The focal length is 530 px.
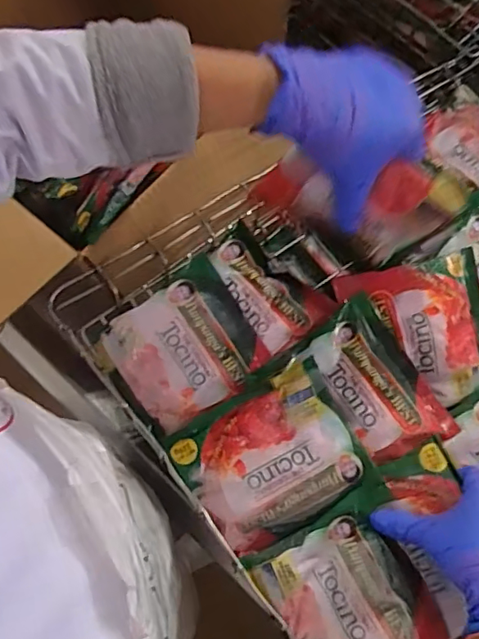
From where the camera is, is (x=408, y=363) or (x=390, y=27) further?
(x=390, y=27)

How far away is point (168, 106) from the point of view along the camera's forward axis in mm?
340

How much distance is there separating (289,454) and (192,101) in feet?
0.884

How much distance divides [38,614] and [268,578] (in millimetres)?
239

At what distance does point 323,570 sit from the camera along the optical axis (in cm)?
41.3

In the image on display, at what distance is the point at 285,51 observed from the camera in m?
0.361

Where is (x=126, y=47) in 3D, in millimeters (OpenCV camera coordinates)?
(-68, -161, 335)

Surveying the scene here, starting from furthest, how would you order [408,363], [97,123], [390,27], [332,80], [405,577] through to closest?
[390,27] → [408,363] → [405,577] → [332,80] → [97,123]

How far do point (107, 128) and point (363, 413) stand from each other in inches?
11.79

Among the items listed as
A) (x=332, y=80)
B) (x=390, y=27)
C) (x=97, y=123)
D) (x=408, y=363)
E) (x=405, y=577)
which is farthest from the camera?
(x=390, y=27)

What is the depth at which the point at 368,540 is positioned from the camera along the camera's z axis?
41.2cm

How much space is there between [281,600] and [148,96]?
1.218 feet

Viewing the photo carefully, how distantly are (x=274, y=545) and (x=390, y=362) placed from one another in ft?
0.637

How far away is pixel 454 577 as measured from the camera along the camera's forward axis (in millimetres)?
356

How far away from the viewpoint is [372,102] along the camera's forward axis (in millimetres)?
378

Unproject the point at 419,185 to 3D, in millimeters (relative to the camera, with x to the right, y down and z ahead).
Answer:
(139, -102, 427)

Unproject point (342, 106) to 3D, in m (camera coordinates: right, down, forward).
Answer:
(0.068, -0.140, 0.370)

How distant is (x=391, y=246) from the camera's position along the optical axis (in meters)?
0.484

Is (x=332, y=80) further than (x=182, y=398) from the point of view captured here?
No

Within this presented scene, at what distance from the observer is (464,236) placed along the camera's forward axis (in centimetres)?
53.4

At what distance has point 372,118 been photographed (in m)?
0.378

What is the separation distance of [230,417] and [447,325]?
8.44 inches

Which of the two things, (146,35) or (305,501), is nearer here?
(146,35)
